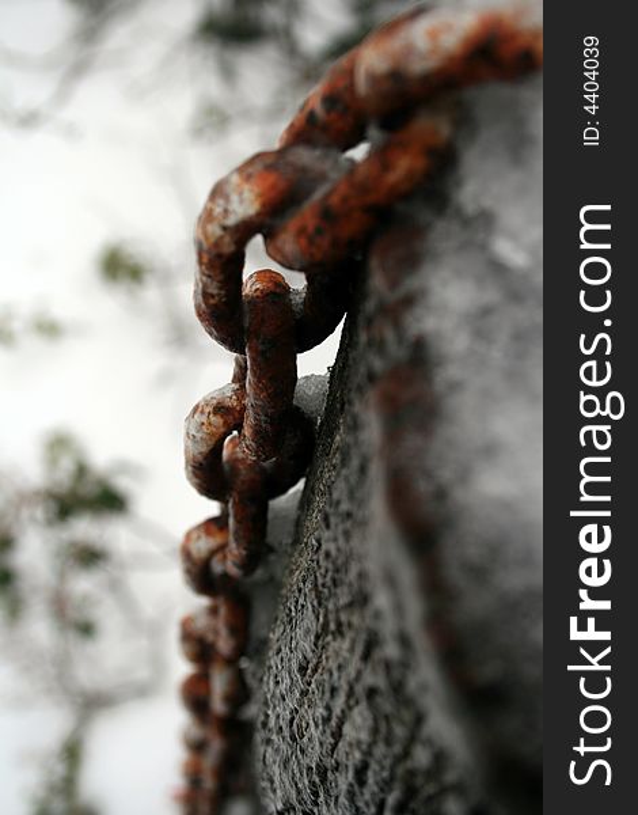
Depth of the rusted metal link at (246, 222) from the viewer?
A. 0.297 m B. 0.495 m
A
